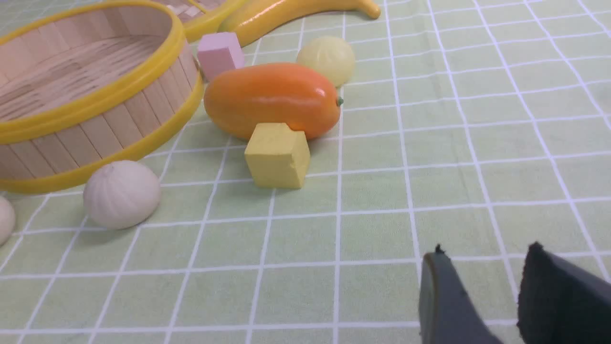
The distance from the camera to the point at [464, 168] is 297 millimeters.
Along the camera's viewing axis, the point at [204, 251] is 285 millimeters out.
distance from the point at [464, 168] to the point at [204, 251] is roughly 183 millimeters
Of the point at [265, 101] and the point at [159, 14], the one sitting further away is the point at [159, 14].
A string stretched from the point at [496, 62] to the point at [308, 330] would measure 283 millimeters.
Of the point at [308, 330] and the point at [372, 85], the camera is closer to the point at [308, 330].
